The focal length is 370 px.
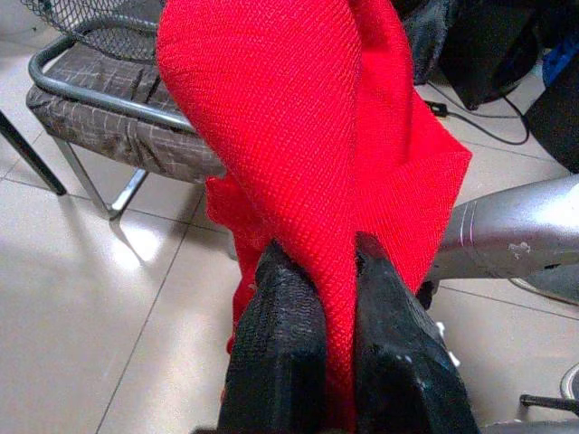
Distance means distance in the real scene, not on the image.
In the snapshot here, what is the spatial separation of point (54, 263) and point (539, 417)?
1189mm

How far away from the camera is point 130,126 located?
615 millimetres

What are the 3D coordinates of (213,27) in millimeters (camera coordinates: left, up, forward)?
(16, 40, 77)

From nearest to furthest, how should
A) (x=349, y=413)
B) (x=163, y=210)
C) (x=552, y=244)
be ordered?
(x=349, y=413)
(x=552, y=244)
(x=163, y=210)

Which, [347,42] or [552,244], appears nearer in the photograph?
[347,42]

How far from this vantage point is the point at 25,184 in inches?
39.58

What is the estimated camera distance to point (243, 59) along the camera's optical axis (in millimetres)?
73

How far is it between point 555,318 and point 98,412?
1.107 meters

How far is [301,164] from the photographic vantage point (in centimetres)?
6.7

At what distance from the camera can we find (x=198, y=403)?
78.8cm

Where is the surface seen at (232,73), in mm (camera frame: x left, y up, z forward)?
(12, 29, 73)

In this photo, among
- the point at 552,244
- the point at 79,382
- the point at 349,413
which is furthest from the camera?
the point at 79,382

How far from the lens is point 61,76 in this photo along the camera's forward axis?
0.634 metres

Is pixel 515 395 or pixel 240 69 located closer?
pixel 240 69

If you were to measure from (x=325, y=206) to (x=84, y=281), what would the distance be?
982 mm

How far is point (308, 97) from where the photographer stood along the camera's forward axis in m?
0.072

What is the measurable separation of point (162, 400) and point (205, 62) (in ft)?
2.839

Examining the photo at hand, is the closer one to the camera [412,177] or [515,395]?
[412,177]

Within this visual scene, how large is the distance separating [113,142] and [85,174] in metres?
0.232

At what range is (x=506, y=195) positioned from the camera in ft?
1.300

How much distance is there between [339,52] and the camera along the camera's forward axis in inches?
3.06

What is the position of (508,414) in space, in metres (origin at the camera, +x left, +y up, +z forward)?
(-0.481, -0.439, 0.815)

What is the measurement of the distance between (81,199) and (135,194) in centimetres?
13.9
